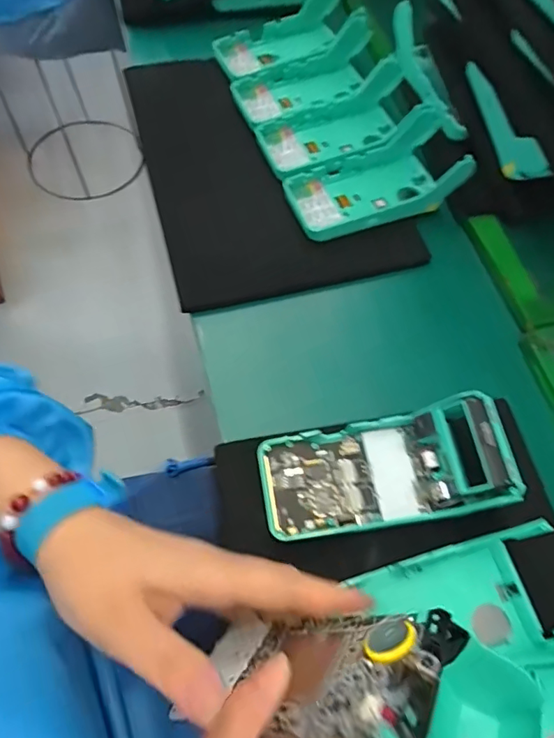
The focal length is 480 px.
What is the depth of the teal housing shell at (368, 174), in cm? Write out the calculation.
Opposite edges: (313, 241), (466, 156)
Real size ≈ 17.2 cm
Apparent size = √((466 - 313)² + (241 - 156)²) = 175 px
Depth = focal length × real size / apparent size = 480 × 17.2 / 175 = 47.2 cm
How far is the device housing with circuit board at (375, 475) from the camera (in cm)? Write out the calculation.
Opposite edges: (264, 503), (510, 444)
Real size ≈ 17.9 cm
Apparent size = √((510 - 264)² + (503 - 444)²) = 253 px
Depth = focal length × real size / apparent size = 480 × 17.9 / 253 = 34.0 cm
